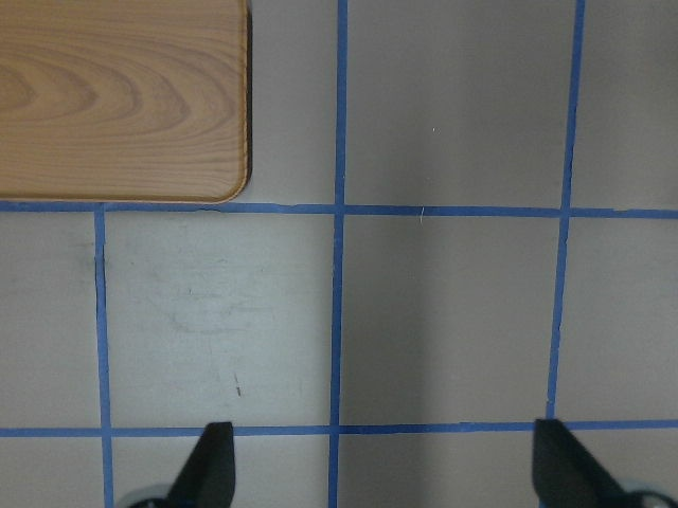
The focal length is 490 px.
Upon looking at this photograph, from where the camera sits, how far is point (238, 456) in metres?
0.53

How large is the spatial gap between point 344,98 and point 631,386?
1.469 feet

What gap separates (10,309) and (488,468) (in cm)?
53.6

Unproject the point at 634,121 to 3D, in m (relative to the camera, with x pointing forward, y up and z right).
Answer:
(0.515, 0.139, 0.306)

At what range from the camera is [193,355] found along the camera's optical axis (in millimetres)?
512

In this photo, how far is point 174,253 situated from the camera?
499 mm

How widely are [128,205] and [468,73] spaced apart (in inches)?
14.51

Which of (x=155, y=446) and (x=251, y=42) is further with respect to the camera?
(x=155, y=446)

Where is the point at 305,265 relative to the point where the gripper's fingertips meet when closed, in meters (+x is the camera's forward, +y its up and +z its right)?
(0.349, 0.046, -0.051)

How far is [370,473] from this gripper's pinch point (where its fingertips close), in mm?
422

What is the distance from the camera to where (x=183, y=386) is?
51.5 cm

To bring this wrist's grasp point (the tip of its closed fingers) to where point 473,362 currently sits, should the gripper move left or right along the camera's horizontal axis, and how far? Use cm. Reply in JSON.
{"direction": "right", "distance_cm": 12.9}

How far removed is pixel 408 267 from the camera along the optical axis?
1.694 feet

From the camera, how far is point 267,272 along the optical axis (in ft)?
1.67

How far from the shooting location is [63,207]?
48.7 cm

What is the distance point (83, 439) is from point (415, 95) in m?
0.50

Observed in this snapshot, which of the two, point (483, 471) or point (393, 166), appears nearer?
point (393, 166)

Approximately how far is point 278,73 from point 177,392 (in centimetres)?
34.4

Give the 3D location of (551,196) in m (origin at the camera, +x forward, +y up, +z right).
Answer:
(0.518, 0.060, 0.220)

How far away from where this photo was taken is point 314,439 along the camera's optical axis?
531 millimetres

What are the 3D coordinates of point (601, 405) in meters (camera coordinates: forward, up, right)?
(0.548, -0.172, 0.289)

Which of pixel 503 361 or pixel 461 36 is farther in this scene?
pixel 503 361

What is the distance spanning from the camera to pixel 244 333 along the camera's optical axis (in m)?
0.51

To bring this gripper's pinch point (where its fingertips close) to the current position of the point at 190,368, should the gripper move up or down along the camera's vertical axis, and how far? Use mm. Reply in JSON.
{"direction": "down", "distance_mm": 63}

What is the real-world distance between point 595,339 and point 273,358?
1.157 feet
